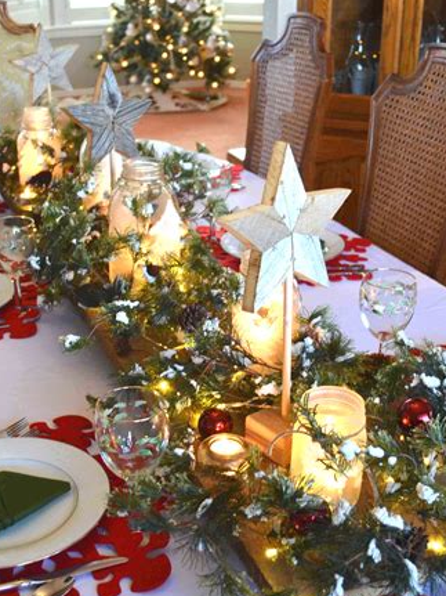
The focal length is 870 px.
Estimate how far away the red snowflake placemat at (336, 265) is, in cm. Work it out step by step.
Opposite edges: (199, 233), (369, 245)
Actual size ≈ 35.4 cm
Apparent size = √((369 - 199)² + (245 - 233)²) = 170 px
Distance = focal length · actual size / apparent size = 870 · 35.4 / 170 = 181.2 cm
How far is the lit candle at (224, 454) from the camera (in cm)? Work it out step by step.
Opposite edges: (196, 452), (246, 452)
Actual size ≈ 6.0 cm
Apparent size = 246 - 196 = 50 px
Distance = focal length · actual size / apparent size = 870 · 6.0 / 50 = 104.4 cm
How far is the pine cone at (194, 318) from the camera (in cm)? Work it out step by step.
Opposite edges: (191, 304), (190, 333)
Actual size ≈ 4.2 cm
Apparent size = √((191 - 190)² + (333 - 304)²) = 29 px
Distance = focal length · actual size / apparent size = 870 · 4.2 / 29 = 126.0 cm
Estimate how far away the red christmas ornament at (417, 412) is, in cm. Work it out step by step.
Opposite edges: (412, 397), (412, 430)
Actual size ≈ 3.8 cm
Apparent size = 430 - 397 = 33 px
Distance = focal length · actual size / apparent size = 870 · 3.8 / 33 = 100.2 cm
